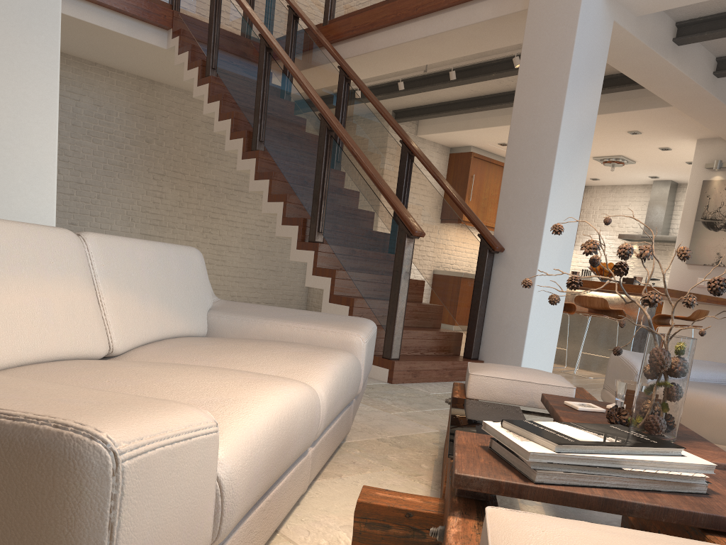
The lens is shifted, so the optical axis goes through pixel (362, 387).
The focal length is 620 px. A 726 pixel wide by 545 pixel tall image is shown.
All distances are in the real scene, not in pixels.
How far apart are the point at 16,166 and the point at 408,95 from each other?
6715mm

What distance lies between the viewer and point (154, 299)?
2.21 metres

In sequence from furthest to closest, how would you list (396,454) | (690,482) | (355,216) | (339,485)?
(355,216), (396,454), (339,485), (690,482)

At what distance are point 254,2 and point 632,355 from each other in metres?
6.58

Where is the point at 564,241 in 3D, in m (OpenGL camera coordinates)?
(1.53, 1.11, -4.70)

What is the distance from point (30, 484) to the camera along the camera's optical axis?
70 cm

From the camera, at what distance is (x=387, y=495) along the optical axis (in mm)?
1471

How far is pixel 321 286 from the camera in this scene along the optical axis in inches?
191

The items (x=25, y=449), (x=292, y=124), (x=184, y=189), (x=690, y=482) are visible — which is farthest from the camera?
(x=184, y=189)

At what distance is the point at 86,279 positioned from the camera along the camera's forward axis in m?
1.82

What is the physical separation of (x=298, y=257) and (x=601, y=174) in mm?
7433

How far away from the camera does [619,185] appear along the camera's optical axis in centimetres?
1110

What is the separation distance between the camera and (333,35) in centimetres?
642

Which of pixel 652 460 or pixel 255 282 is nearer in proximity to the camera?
pixel 652 460

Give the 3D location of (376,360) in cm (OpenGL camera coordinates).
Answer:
(9, 20, -440)

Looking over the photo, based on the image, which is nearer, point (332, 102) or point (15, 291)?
point (15, 291)

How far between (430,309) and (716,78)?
3.59 metres

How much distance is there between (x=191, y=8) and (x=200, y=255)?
16.7 feet

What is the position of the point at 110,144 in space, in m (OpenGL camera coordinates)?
(-3.22, 3.10, -7.88)

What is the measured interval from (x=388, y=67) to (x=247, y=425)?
6300mm

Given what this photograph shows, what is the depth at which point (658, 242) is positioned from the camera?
1053 centimetres

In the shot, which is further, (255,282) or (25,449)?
(255,282)

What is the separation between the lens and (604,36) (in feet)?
14.7
